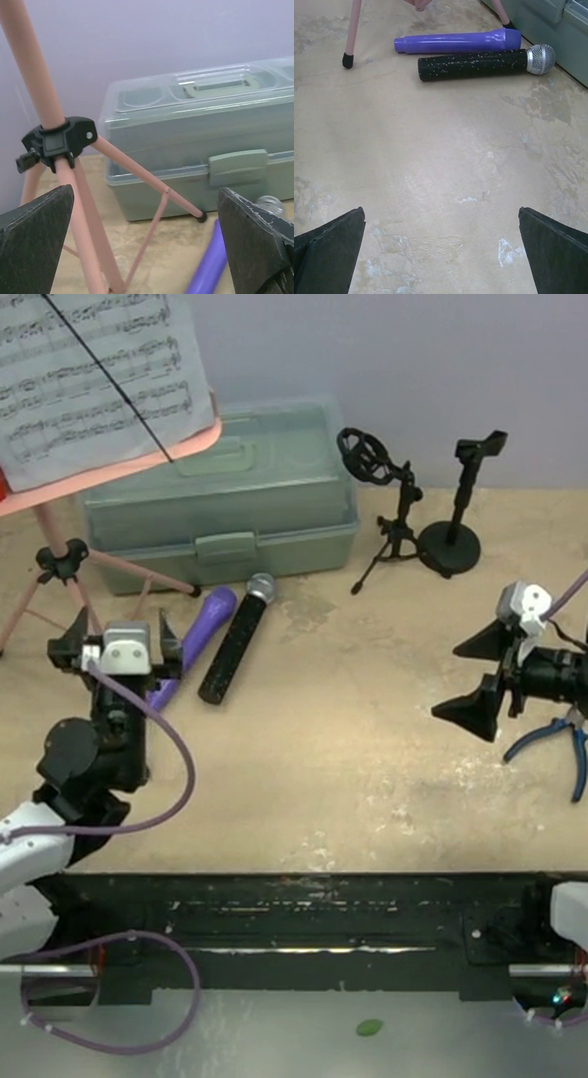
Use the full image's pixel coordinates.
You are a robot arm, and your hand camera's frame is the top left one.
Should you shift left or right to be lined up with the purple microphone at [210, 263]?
Right
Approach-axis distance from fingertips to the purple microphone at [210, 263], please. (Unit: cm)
4.5 centimeters
